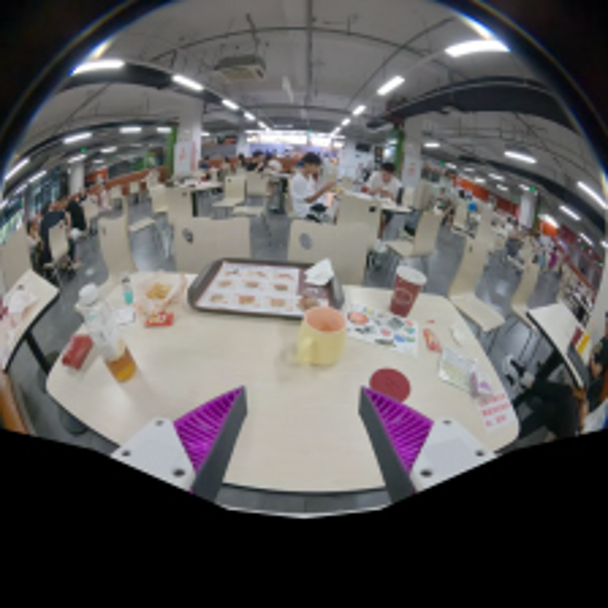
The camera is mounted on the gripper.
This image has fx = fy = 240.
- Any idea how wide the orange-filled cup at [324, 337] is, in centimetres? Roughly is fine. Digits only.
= 8
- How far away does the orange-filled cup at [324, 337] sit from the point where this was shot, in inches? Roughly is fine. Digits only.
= 17
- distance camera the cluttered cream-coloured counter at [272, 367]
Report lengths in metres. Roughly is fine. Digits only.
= 0.46
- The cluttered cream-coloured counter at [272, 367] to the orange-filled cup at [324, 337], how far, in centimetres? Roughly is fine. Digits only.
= 12
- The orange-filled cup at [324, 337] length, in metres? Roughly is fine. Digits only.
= 0.12
